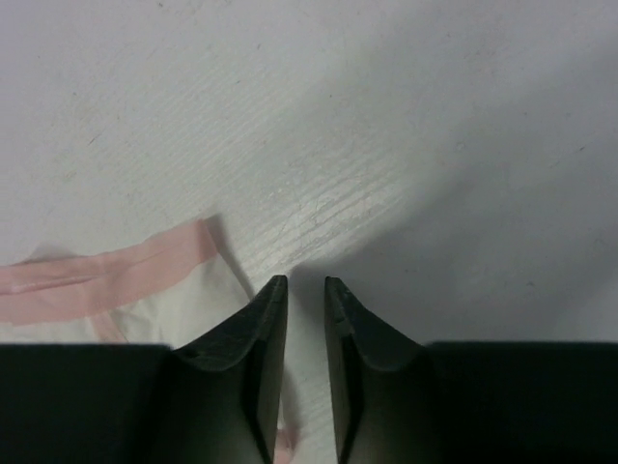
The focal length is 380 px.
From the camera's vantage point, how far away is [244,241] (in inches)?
6.32

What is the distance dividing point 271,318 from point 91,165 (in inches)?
5.04

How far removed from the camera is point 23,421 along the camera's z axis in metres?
0.03

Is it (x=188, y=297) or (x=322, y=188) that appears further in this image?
(x=188, y=297)

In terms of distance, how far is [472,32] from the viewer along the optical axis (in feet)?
0.42

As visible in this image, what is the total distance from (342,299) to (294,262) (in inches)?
1.50

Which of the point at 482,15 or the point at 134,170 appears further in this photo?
the point at 134,170

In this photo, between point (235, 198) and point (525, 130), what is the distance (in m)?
0.11

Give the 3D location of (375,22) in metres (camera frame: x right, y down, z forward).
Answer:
(0.025, -0.076, 0.137)

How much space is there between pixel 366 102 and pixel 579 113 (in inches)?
2.74

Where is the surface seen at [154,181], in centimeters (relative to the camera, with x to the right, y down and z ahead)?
(-6.8, -2.2, 17.0)

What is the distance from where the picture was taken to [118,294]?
0.599 ft

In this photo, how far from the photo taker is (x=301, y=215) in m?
0.15

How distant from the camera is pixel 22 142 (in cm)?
19.1

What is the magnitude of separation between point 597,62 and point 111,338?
0.744 ft

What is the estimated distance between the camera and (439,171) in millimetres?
136

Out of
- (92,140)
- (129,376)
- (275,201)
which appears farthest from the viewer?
(92,140)

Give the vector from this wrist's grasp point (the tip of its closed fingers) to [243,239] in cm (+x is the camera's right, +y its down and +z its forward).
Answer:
(-2.4, -1.5, 1.1)

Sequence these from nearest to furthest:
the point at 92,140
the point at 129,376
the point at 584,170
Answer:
the point at 129,376, the point at 584,170, the point at 92,140

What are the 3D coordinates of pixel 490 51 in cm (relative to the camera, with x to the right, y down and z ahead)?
(6.2, -6.1, 12.8)

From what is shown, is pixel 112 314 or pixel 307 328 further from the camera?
pixel 112 314

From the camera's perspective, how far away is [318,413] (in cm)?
15.8

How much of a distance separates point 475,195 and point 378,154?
3.8 centimetres

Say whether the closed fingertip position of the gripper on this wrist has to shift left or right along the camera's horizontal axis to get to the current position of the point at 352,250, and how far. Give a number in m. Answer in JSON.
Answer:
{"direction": "right", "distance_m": 0.021}

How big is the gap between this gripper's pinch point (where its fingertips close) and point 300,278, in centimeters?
0.6

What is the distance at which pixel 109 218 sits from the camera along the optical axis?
180 mm

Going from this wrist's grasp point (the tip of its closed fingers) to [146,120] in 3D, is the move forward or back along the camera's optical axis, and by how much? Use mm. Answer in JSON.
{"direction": "forward", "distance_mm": 19}
